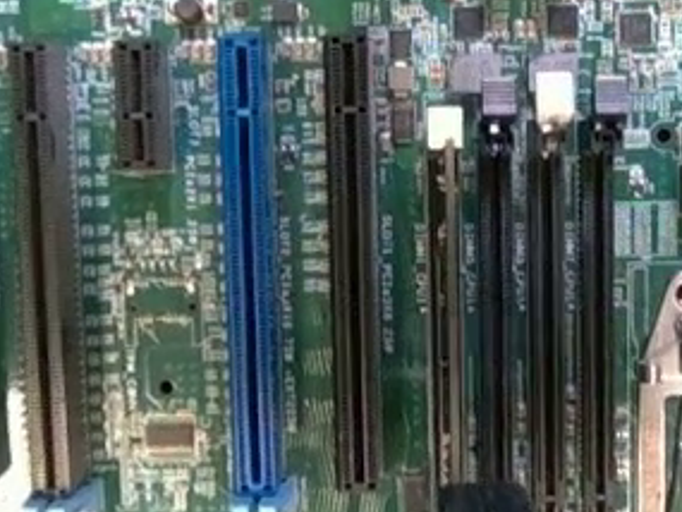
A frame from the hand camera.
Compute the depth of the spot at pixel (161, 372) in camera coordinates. 7.8 inches
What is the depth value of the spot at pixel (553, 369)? 7.4 inches
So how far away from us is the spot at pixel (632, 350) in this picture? 7.5 inches
